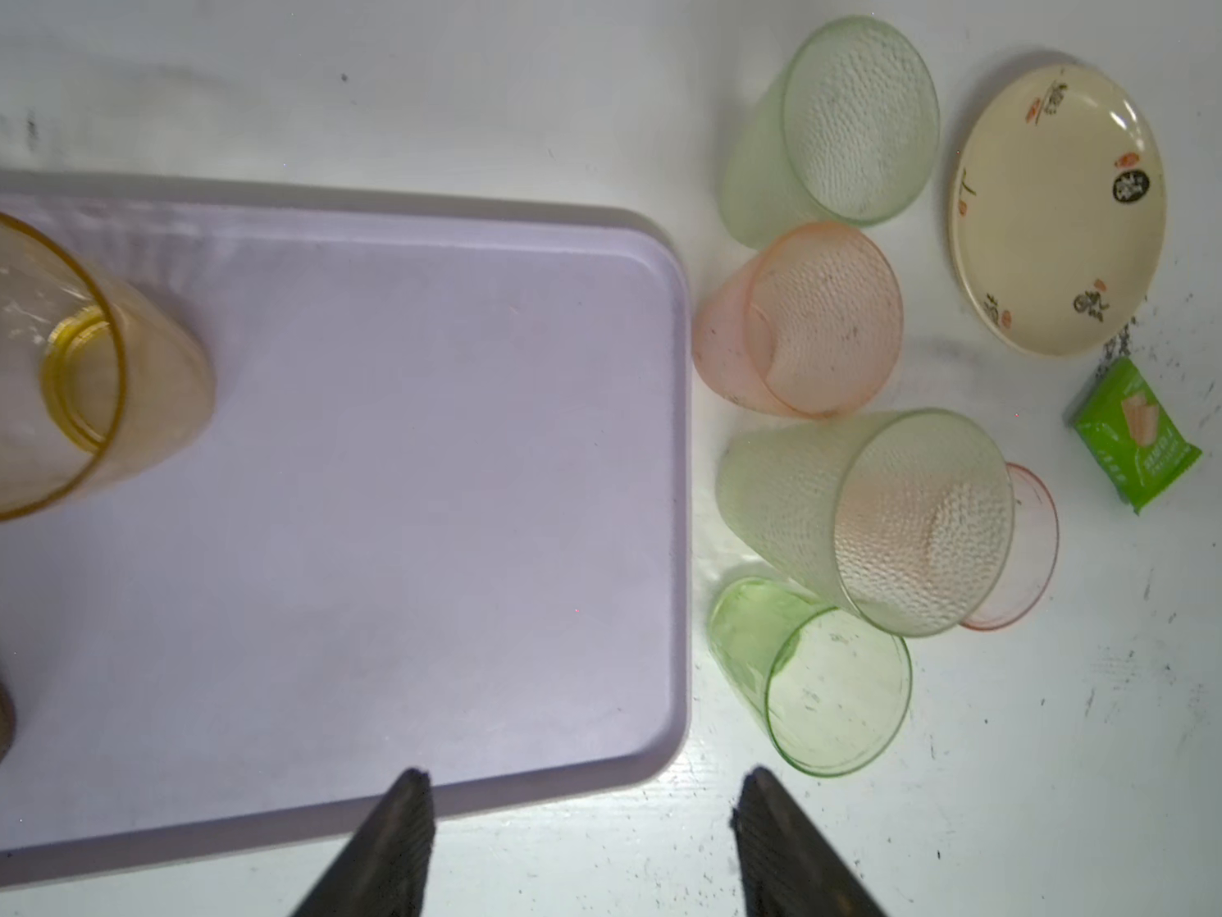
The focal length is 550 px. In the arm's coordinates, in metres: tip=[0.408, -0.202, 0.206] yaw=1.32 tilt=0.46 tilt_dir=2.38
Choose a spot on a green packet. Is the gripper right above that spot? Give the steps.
Green packet: pixel (1129, 432)
Where the gripper would land: (489, 560)
Gap right in the image ~ 0.389 m
Gap up in the image ~ 0.060 m
Image right, in the arm's axes = (cos(yaw), sin(yaw)) = (cos(1.32), sin(1.32)) = (0.248, 0.969)
Image up, in the arm's axes = (-sin(yaw), cos(yaw)) = (-0.969, 0.248)
Move = gap right * image right + gap up * image up = 0.389 * (0.248, 0.969) + 0.060 * (-0.969, 0.248) = (0.038, 0.392) m
Target = tip + move = (0.408, -0.202) + (0.038, 0.392) = (0.446, 0.190) m
Distance to move = sqrt(0.038**2 + 0.392**2) = 0.394 m
Lined up (within 0.02 m)? 0.394 >= 0.02, so no
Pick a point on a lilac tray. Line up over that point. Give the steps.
Lilac tray: pixel (385, 586)
Where the gripper would land: (489, 560)
Gap right in the image ~ -0.050 m
Gap up in the image ~ -0.010 m
Image right, in the arm's axes = (cos(yaw), sin(yaw)) = (cos(1.32), sin(1.32)) = (0.248, 0.969)
Image up, in the arm's axes = (-sin(yaw), cos(yaw)) = (-0.969, 0.248)
Move = gap right * image right + gap up * image up = -0.050 * (0.248, 0.969) + (-0.010) * (-0.969, 0.248) = (-0.003, -0.051) m
Target = tip + move = (0.408, -0.202) + (-0.003, -0.051) = (0.405, -0.253) m
Distance to move = sqrt((-0.003)**2 + (-0.051)**2) = 0.051 m
Lined up to begin with (within 0.02 m)? 0.051 >= 0.02, so no
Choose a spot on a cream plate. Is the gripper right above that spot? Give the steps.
Cream plate: pixel (1058, 182)
Where the gripper would land: (489, 560)
Gap right in the image ~ 0.338 m
Gap up in the image ~ 0.200 m
Image right, in the arm's axes = (cos(yaw), sin(yaw)) = (cos(1.32), sin(1.32)) = (0.248, 0.969)
Image up, in the arm's axes = (-sin(yaw), cos(yaw)) = (-0.969, 0.248)
Move = gap right * image right + gap up * image up = 0.338 * (0.248, 0.969) + 0.200 * (-0.969, 0.248) = (-0.110, 0.377) m
Target = tip + move = (0.408, -0.202) + (-0.110, 0.377) = (0.298, 0.175) m
Distance to move = sqrt((-0.110)**2 + 0.377**2) = 0.393 m
Lined up (within 0.02 m)? 0.393 >= 0.02, so no
